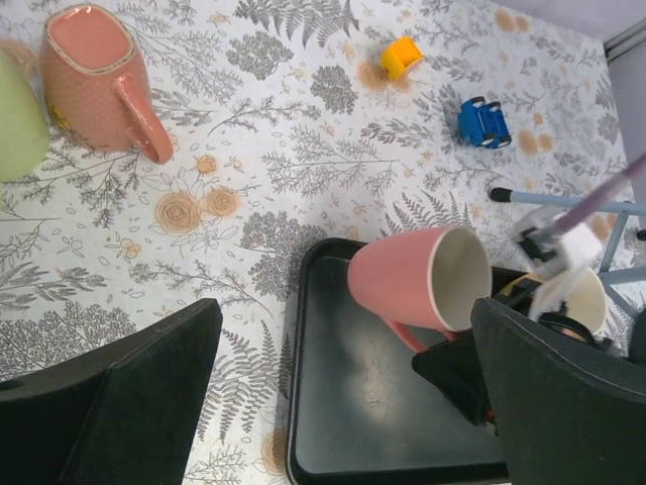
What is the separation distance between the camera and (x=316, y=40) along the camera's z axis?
0.510 m

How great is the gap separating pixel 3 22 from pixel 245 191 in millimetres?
242

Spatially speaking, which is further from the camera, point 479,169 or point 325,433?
point 479,169

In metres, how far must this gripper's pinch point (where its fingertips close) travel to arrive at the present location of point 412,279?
0.172

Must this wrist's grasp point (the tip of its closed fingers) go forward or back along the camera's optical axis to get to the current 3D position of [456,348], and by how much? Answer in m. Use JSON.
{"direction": "forward", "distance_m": 0.176}

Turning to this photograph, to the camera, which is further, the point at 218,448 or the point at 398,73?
the point at 398,73

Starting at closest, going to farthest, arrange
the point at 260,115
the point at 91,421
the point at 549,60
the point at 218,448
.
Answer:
the point at 91,421 < the point at 218,448 < the point at 260,115 < the point at 549,60

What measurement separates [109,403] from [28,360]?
0.324 meters

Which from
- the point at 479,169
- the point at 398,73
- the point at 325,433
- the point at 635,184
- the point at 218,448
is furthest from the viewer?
the point at 635,184

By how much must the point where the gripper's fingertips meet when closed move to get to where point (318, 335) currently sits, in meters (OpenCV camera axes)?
(-0.013, 0.073, 0.285)

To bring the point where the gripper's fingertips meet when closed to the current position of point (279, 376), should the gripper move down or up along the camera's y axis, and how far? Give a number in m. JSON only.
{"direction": "down", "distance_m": 0.106}

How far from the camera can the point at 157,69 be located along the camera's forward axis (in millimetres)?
430

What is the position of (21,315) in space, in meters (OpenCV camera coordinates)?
(-0.230, 0.056, 0.348)

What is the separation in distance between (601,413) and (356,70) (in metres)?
0.512

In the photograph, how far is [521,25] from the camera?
0.672 meters

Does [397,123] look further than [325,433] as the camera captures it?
Yes

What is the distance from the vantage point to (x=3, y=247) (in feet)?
1.158

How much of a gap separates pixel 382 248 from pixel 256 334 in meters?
0.149

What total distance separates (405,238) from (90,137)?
27.0 centimetres

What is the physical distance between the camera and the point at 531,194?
527 mm

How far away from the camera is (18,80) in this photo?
30.9cm

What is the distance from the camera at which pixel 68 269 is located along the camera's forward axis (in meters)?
0.366

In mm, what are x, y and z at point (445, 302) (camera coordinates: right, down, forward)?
(104, 51, 361)

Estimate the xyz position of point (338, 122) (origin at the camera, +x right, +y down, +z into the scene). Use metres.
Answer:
(0.019, -0.137, 0.498)

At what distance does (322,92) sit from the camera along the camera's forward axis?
19.59 inches

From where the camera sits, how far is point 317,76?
19.69 inches

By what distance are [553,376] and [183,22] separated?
1.574ft
